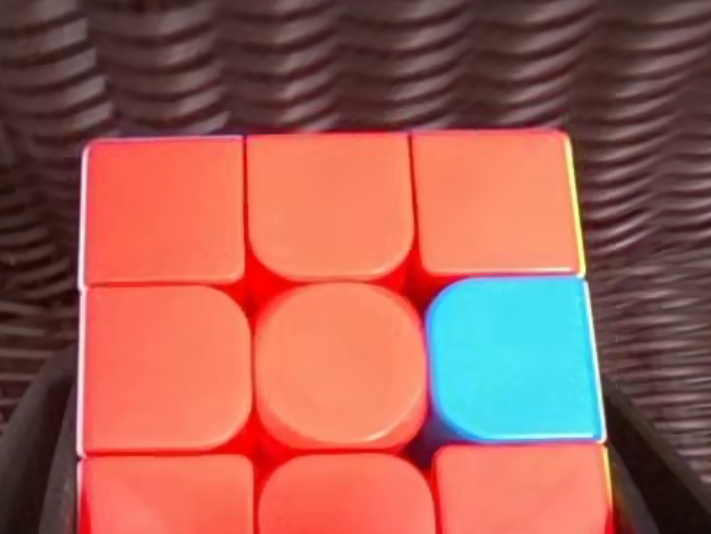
Does the width of the puzzle cube exceed 49 mm? no
Camera-to-puzzle cube range? ~107 mm
